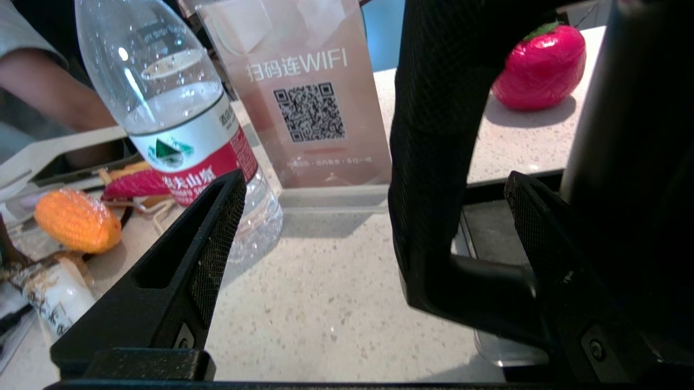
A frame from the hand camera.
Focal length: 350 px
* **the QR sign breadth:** 1.7 in
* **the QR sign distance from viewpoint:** 9.7 in
